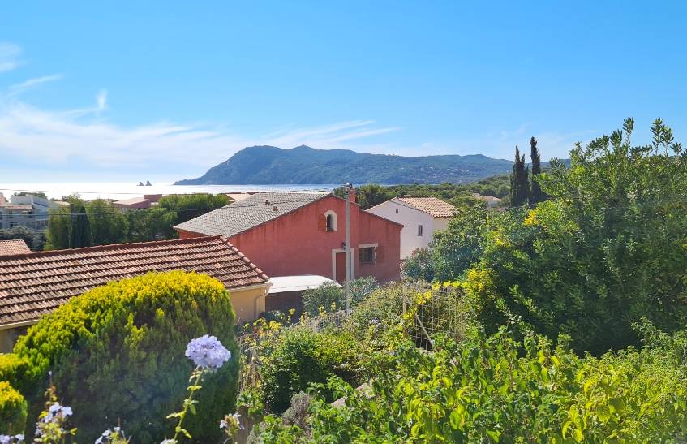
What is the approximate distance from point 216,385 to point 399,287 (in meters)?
7.23

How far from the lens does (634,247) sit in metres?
7.25

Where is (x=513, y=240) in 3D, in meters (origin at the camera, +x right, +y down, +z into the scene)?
(2.92, 0.32, 8.58)

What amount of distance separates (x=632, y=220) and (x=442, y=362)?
15.4 ft

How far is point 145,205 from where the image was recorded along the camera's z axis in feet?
253

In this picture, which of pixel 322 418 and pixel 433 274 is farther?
pixel 433 274

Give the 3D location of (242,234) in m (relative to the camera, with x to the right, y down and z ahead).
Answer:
(-4.89, 0.59, 24.17)

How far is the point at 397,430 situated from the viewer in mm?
3648

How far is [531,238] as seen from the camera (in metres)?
8.48

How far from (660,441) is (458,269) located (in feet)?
54.8

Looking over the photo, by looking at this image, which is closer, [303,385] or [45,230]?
[303,385]

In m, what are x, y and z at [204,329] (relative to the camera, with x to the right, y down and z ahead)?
(-1.94, 1.50, 6.95)

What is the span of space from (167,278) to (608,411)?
5778 mm

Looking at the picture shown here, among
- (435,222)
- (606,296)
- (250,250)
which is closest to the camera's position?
(606,296)

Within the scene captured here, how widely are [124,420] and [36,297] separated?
282 inches

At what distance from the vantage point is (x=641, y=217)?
745cm

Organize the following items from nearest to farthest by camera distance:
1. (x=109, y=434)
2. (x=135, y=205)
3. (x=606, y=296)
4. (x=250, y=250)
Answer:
(x=109, y=434), (x=606, y=296), (x=250, y=250), (x=135, y=205)

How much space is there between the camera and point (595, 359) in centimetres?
489

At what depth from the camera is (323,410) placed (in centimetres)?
374

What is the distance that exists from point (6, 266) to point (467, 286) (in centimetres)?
1142

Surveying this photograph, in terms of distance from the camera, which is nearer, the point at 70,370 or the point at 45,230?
the point at 70,370

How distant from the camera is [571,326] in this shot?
7.42 m

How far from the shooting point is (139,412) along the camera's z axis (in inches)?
253
